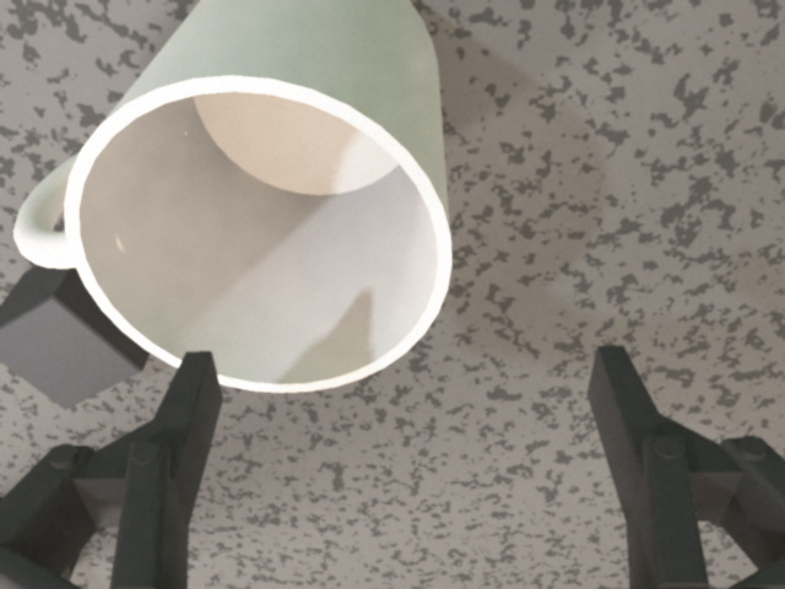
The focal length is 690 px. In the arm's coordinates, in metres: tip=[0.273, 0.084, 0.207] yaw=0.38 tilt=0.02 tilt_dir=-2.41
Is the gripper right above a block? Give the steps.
Block: pixel (64, 338)
Spot straight below the gripper: (408, 125)
Error right in the image ~ -0.131 m
Error up in the image ~ -0.066 m
Image right, in the arm's axes = (cos(yaw), sin(yaw)) = (cos(0.38), sin(0.38)) = (0.929, 0.371)
Image up, in the arm's axes = (-sin(yaw), cos(yaw)) = (-0.371, 0.929)
Move = error right * image right + error up * image up = -0.131 * (0.929, 0.371) + (-0.066) * (-0.371, 0.929) = (-0.097, -0.110) m
Target = tip + move = (0.273, 0.084) + (-0.097, -0.110) = (0.176, -0.026) m
Distance to move = sqrt((-0.097)**2 + (-0.110)**2) = 0.147 m
Lined up (within 0.02 m)? 0.147 >= 0.02, so no
